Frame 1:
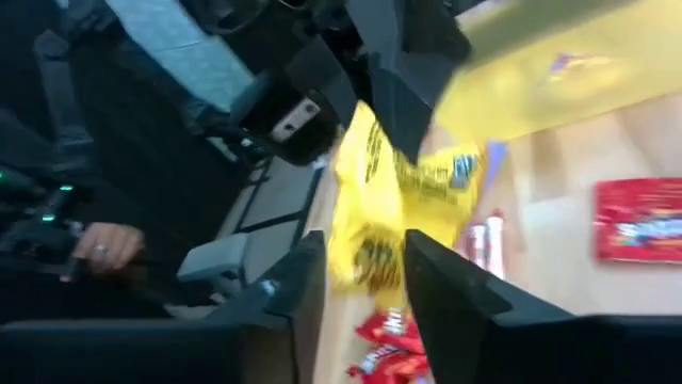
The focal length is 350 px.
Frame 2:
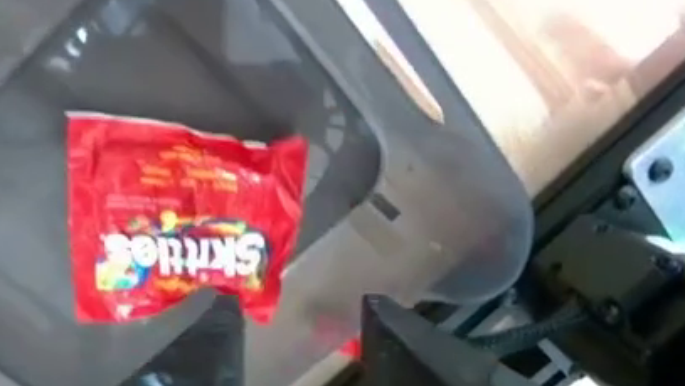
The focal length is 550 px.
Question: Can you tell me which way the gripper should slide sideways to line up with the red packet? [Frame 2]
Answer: left

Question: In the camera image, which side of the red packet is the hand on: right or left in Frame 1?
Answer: left

